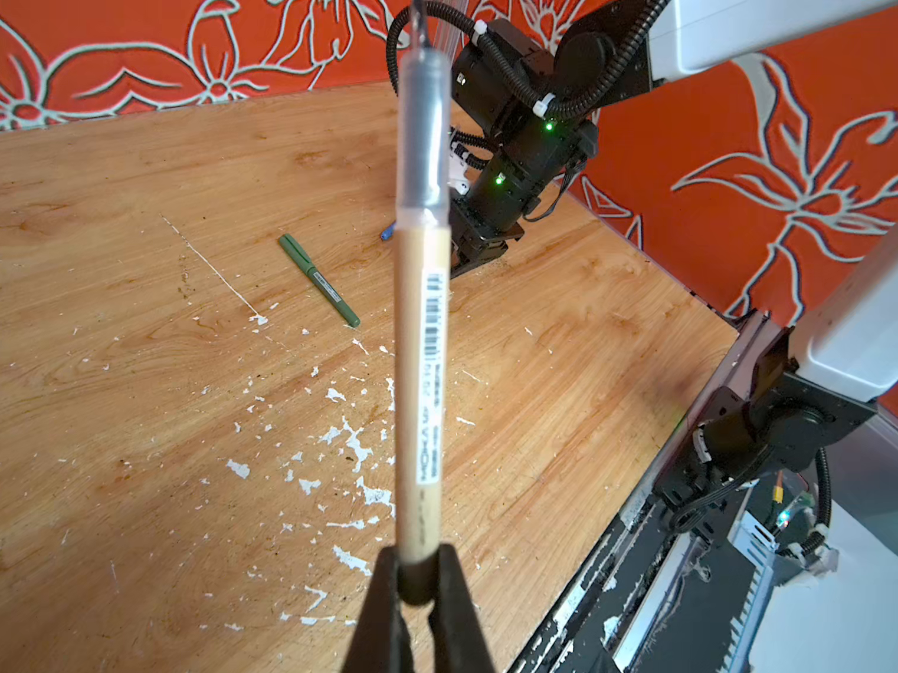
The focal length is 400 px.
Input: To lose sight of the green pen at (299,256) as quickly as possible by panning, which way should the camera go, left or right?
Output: right
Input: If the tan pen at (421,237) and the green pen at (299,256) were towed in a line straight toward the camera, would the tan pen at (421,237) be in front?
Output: yes
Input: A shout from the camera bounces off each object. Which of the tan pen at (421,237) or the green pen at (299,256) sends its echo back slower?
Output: the green pen
